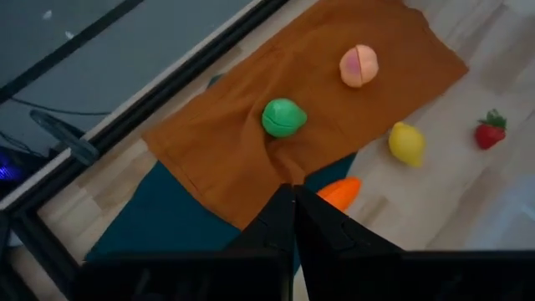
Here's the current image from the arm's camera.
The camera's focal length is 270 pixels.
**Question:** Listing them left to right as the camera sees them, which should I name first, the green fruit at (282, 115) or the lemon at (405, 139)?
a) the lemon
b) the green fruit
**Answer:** b

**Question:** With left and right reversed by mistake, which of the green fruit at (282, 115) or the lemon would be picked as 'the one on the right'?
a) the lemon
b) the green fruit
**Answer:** b

